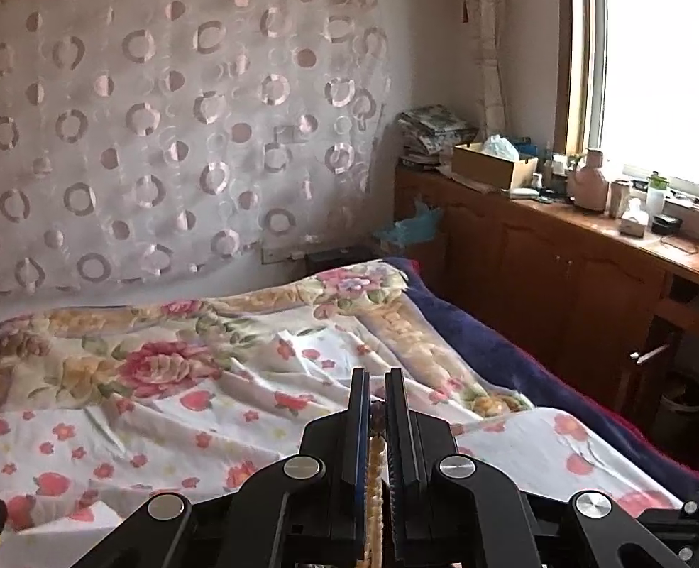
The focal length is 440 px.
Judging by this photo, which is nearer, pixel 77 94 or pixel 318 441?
pixel 318 441

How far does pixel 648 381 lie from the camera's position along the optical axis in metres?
0.962

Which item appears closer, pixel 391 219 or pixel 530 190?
pixel 530 190

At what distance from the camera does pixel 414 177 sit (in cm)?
214.6

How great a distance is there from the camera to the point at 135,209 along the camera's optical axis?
1.766m

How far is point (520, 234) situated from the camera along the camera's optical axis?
1.613 metres

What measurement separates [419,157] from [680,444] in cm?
179.1

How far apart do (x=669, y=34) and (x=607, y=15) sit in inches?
13.28

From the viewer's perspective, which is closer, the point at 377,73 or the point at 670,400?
the point at 670,400

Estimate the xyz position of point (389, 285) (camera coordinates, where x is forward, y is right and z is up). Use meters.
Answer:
(1.374, 0.127, -0.004)

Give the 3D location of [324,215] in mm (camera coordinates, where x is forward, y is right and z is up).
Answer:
(2180, -126, 343)

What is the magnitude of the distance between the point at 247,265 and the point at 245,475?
1.512 m

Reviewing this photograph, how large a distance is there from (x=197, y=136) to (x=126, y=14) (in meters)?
0.664

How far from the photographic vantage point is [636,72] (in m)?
1.445

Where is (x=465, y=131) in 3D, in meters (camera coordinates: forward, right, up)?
(2.087, 0.587, 0.780)

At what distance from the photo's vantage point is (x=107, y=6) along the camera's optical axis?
1.351 metres

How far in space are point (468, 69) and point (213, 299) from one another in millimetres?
1743

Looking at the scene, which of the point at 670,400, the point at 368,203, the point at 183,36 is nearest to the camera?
the point at 670,400

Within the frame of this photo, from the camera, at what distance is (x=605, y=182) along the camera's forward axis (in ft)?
4.724

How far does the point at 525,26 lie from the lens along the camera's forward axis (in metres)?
1.744

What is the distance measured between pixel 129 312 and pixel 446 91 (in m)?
1.954

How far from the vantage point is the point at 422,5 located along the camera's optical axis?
6.442 ft

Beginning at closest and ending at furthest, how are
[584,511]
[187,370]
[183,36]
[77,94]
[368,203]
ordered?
[584,511] < [187,370] < [77,94] < [183,36] < [368,203]
